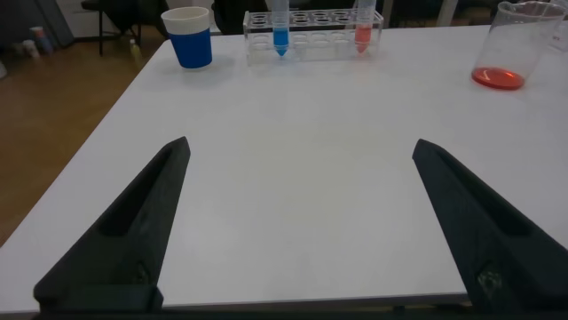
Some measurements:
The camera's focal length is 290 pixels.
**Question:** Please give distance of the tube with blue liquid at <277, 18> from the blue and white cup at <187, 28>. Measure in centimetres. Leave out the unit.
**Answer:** 14.7

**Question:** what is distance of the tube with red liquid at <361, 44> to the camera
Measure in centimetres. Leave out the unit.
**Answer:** 50.9

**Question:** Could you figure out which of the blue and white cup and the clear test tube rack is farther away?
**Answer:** clear test tube rack

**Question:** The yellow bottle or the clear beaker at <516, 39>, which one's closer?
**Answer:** clear beaker

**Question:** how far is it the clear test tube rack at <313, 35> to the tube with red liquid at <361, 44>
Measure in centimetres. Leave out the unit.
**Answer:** 10.2

